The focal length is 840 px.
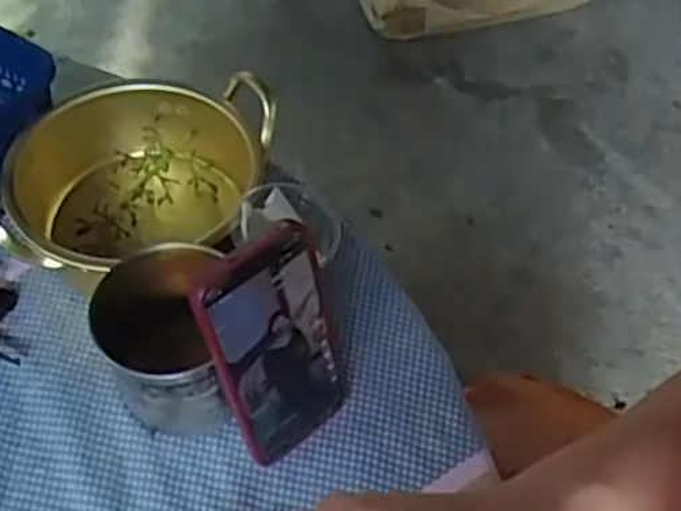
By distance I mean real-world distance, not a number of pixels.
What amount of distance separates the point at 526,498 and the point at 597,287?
1.430m

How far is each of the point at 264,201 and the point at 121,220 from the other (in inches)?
5.09

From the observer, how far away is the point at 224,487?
0.532 meters

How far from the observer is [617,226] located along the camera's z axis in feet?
5.610

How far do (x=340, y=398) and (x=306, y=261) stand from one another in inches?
4.88

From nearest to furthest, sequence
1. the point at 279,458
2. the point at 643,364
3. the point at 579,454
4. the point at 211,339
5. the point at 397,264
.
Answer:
the point at 579,454 → the point at 211,339 → the point at 279,458 → the point at 643,364 → the point at 397,264

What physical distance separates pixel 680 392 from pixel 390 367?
0.273m

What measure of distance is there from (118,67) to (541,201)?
106.8cm

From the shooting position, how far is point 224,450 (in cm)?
54.4

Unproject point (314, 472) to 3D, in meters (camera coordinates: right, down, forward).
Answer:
(-0.016, 0.139, 0.537)

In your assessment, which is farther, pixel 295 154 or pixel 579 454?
pixel 295 154

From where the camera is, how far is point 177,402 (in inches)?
19.88

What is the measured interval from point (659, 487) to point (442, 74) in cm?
176.5

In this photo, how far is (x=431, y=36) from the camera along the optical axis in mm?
2041

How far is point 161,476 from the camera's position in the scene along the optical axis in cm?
53.4

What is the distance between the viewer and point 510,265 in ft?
5.613

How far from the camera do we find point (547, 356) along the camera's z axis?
1479mm

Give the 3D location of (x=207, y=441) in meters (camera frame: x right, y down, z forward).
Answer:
(-0.086, 0.120, 0.545)

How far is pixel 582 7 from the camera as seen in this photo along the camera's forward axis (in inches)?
85.29

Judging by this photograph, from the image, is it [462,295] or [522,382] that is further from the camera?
[462,295]

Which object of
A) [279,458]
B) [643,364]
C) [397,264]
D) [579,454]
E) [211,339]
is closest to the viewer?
[579,454]

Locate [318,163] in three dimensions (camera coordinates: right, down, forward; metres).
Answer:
(-0.051, -0.215, 1.967)
